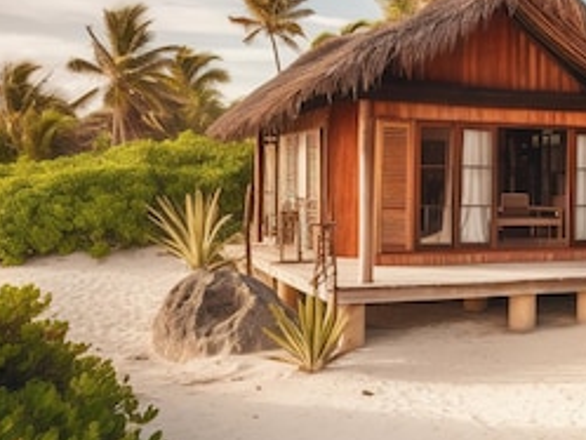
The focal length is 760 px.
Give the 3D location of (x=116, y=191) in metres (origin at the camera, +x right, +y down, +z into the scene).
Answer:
(-3.27, -0.57, 15.95)

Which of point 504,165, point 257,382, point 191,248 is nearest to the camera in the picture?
point 257,382

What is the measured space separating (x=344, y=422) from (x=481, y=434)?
1.04 metres

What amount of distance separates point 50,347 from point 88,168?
12.5 m

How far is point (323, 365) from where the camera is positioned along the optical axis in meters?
7.47

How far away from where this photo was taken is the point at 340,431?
5520 millimetres

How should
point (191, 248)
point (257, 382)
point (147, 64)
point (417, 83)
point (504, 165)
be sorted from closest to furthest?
point (257, 382) < point (417, 83) < point (191, 248) < point (504, 165) < point (147, 64)

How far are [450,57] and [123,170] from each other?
8625mm

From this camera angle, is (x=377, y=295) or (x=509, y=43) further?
(x=509, y=43)

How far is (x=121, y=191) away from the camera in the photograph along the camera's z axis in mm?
15952

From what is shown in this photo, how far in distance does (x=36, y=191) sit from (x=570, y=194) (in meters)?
10.1

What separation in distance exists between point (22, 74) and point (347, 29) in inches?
569

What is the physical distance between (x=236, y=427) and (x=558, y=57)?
22.0ft

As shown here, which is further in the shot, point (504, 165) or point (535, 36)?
point (504, 165)

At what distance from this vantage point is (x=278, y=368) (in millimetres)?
7551

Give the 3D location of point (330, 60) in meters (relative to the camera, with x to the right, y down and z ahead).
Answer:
(0.50, -2.04, 9.82)

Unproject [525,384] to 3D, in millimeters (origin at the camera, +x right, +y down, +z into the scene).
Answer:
(2044, 1466, 6524)

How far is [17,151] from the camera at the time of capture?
27.1m

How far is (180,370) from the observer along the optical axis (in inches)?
316

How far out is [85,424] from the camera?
3.45 m

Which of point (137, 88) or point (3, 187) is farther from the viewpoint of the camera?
point (137, 88)

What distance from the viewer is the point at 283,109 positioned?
372 inches

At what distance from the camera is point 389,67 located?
9.15m
